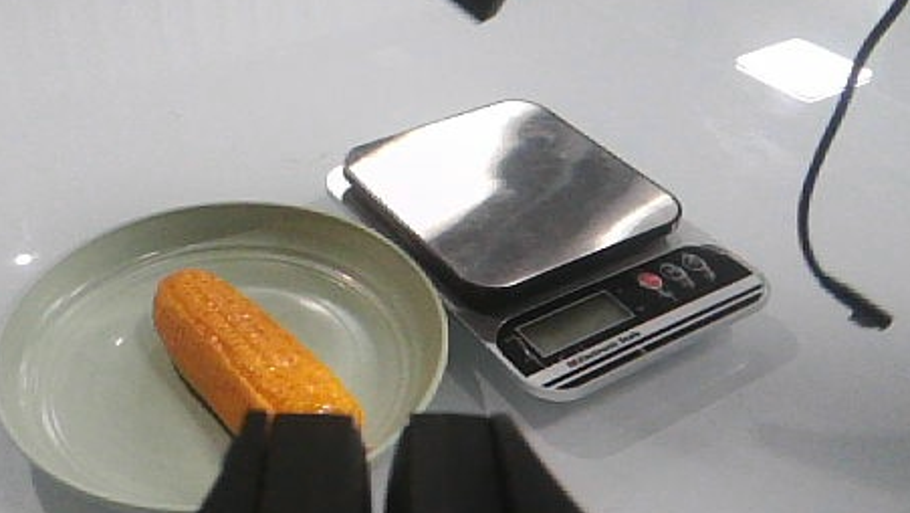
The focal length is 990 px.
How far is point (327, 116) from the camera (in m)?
0.65
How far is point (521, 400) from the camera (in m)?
0.45
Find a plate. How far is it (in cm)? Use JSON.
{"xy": [83, 376], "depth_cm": 43.7}
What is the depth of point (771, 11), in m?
0.78
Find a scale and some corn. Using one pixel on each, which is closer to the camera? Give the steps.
Scale: at (519, 196), depth ≈ 50.6 cm
Corn: at (251, 352), depth ≈ 40.2 cm
Depths: 40.2 < 50.6
Closer: corn
